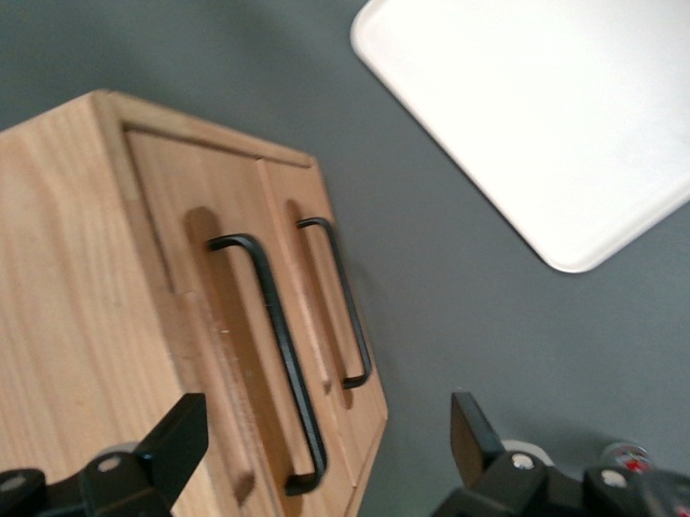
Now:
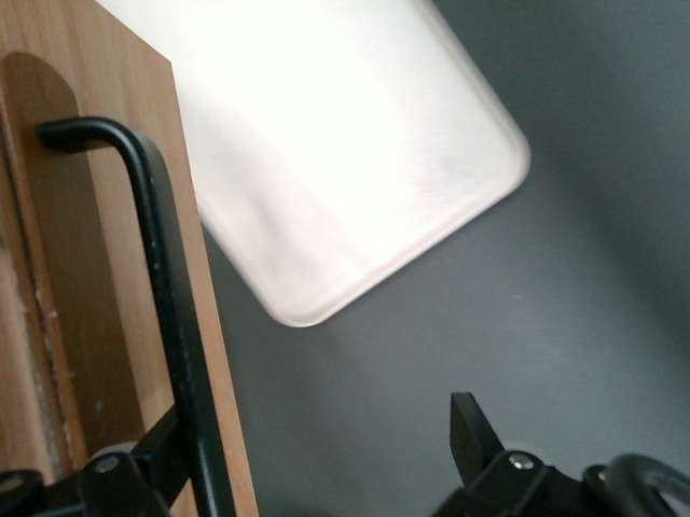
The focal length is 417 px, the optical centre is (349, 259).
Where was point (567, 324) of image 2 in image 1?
out of view
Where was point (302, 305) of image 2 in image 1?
[572, 253]
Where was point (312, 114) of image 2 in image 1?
[575, 87]
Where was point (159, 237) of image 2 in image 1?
moved
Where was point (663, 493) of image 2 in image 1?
on the gripper
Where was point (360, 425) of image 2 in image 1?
[629, 353]
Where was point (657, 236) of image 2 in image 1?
out of view
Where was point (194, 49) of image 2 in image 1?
[463, 47]
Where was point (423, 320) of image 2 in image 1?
out of view
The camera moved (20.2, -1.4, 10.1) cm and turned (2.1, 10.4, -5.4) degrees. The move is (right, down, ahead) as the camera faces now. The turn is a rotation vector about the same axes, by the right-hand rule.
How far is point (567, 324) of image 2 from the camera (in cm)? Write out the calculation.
Match in image 1: out of view, so can't triangulate
Estimated depth ≈ 37.1 cm
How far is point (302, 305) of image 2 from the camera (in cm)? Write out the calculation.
Match in image 1: (572, 253)
Lens distortion: small
With the camera's turn undone = (572, 253) rotated by (-2.1, -10.4, 5.4) degrees = (482, 284)
Disparity in x = 482 - 302 = 180 px
Pixels from centre = 482 - 349 = 133 px
Depth = (focal length × move right - pixels from centre × move ahead) / disparity = (417 × 20.2 - 133 × 10.1) / 180 = (8423.4 - 1343.3) / 180 = 7080.1 / 180 = 39.3 cm
